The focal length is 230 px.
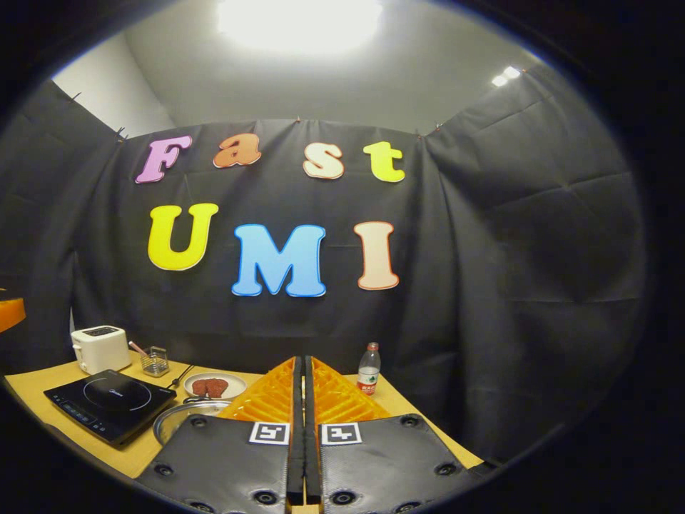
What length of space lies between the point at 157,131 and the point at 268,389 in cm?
159.2

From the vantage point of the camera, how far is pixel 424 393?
81.7cm

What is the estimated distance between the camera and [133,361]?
51.4 centimetres

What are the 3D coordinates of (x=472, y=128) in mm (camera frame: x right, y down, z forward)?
(665, -695, 809)

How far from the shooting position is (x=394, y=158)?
1.092 m

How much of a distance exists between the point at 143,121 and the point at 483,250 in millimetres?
2960

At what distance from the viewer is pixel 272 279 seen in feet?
2.711

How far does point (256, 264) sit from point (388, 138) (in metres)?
1.052

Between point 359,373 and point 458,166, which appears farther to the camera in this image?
point 458,166

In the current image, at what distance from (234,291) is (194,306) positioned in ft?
0.622

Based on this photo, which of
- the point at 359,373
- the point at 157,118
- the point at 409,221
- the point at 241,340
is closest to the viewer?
the point at 359,373

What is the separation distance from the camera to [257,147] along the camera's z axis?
0.964 metres

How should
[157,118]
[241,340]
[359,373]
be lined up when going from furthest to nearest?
[157,118], [241,340], [359,373]

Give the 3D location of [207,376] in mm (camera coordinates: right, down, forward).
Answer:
(-439, 466, 577)

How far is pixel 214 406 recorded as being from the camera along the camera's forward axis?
38.3 cm

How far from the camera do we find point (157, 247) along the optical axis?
737 millimetres

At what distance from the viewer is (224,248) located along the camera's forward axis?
2.684ft

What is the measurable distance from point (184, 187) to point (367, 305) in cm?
101.2

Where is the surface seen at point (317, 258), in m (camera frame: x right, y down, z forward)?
(-0.094, 0.008, 0.882)

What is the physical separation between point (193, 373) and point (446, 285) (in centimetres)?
106.1

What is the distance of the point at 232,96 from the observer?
164.7 cm

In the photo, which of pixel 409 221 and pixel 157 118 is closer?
pixel 409 221

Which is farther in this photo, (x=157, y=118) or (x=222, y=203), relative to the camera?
(x=157, y=118)
